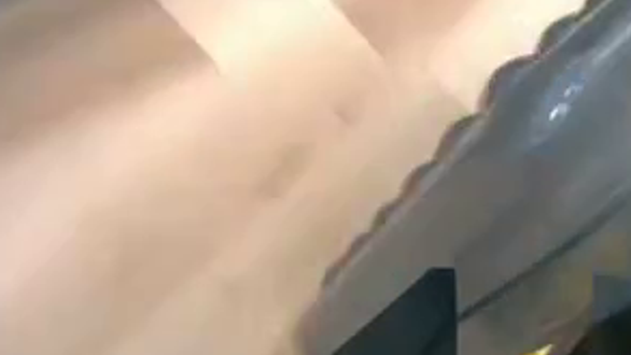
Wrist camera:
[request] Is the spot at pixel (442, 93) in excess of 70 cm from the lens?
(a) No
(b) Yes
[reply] a
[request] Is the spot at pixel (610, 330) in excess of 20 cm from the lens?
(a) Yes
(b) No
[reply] b
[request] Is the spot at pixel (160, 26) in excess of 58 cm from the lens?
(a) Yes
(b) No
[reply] b
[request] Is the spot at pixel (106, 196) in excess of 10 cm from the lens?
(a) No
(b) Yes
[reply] b
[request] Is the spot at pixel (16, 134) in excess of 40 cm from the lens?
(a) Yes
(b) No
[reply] b
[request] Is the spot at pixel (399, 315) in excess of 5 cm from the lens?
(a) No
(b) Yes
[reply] b
